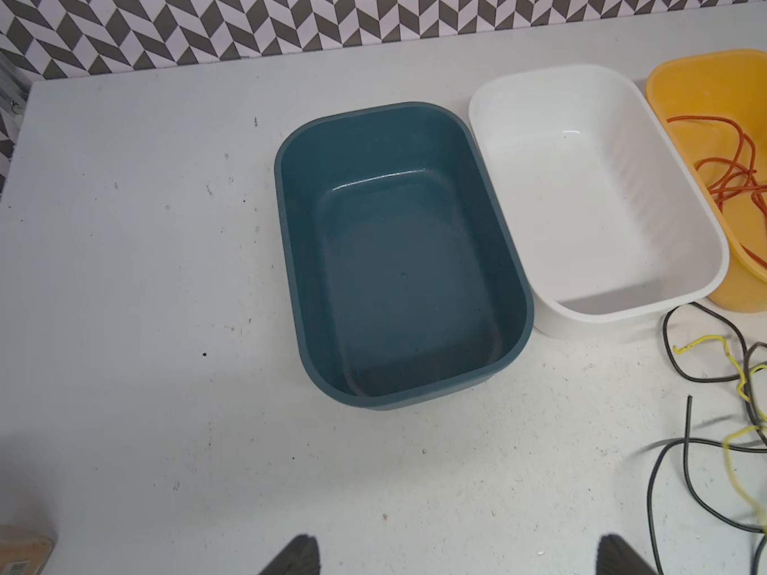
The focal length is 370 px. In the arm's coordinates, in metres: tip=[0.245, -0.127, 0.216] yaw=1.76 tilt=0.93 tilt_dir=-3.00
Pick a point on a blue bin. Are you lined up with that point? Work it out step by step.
Blue bin: at (410, 293)
Where the gripper would land if lowered vertically: (419, 541)
Error right in the image ~ -0.010 m
Error up in the image ~ 0.186 m
Image right, in the arm's axes = (cos(yaw), sin(yaw)) = (cos(1.76), sin(1.76)) = (-0.188, 0.982)
Image up, in the arm's axes = (-sin(yaw), cos(yaw)) = (-0.982, -0.188)
Move = error right * image right + error up * image up = -0.010 * (-0.188, 0.982) + 0.186 * (-0.982, -0.188) = (-0.181, -0.045) m
Target = tip + move = (0.245, -0.127) + (-0.181, -0.045) = (0.064, -0.172) m
Length of the move = sqrt((-0.181)**2 + (-0.045)**2) = 0.187 m
Lined up (within 0.02 m)? 0.187 >= 0.02, so no
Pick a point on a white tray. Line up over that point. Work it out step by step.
White tray: at (619, 240)
Where the gripper would land if lowered vertically: (419, 541)
Error right in the image ~ 0.194 m
Error up in the image ~ 0.247 m
Image right, in the arm's axes = (cos(yaw), sin(yaw)) = (cos(1.76), sin(1.76)) = (-0.188, 0.982)
Image up, in the arm's axes = (-sin(yaw), cos(yaw)) = (-0.982, -0.188)
Move = error right * image right + error up * image up = 0.194 * (-0.188, 0.982) + 0.247 * (-0.982, -0.188) = (-0.279, 0.144) m
Target = tip + move = (0.245, -0.127) + (-0.279, 0.144) = (-0.034, 0.017) m
Length of the move = sqrt((-0.279)**2 + 0.144**2) = 0.314 m
Already lined up (within 0.02 m)? 0.314 >= 0.02, so no
